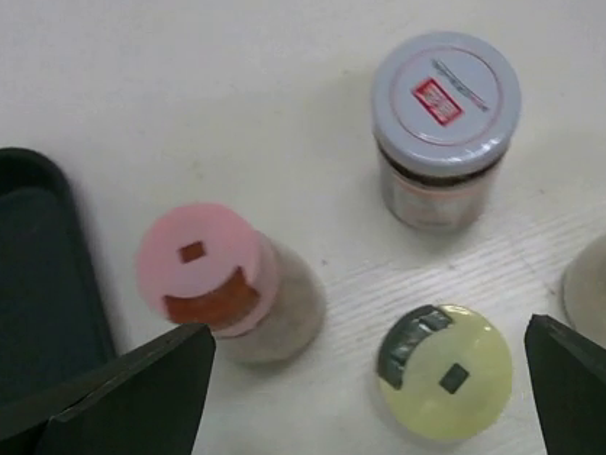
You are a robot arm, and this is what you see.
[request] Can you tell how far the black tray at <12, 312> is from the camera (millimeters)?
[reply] The black tray at <12, 312> sits about 314mm away.
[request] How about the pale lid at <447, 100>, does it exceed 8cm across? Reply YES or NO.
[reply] NO.
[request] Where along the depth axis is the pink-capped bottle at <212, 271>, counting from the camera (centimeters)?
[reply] I'd estimate 20.5cm.
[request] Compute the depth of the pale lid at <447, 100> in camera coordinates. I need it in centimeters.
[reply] The pale lid at <447, 100> sits about 23.0cm away.
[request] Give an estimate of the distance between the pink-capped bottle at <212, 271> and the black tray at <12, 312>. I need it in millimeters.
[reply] About 184mm.
